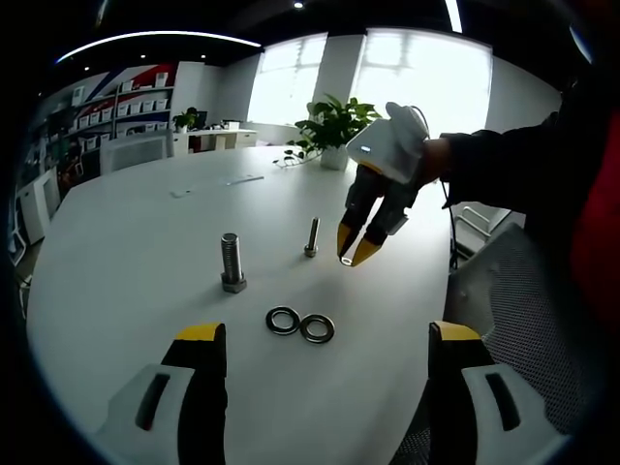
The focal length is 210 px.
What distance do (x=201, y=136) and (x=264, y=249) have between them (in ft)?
10.761

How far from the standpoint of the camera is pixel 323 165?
939mm

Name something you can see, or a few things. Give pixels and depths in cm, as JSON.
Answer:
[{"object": "small washer", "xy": [346, 260], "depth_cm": 29.2}, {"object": "large bolt", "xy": [231, 263], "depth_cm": 20.4}, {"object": "thin small bolt", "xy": [312, 237], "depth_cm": 30.0}]

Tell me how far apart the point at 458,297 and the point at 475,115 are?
256.8 centimetres

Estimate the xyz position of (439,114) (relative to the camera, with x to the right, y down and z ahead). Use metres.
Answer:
(1.431, -1.488, 1.846)

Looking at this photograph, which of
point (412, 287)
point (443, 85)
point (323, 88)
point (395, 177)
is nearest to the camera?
point (395, 177)

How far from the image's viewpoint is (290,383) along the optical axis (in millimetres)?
143

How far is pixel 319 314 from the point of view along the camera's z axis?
0.218 metres

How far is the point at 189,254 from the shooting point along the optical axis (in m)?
0.254

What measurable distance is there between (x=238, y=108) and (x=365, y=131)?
15.304 ft

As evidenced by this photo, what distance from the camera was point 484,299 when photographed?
220 mm

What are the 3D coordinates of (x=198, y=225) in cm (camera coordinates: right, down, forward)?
(-22.3, -2.3, 32.4)

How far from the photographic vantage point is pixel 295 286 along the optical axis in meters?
0.252

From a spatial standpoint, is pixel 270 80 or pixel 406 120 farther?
pixel 270 80

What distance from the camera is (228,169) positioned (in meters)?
0.668

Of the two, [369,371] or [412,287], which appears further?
[412,287]

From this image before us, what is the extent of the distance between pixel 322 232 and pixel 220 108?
5.188 m

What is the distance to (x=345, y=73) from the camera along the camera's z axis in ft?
7.205
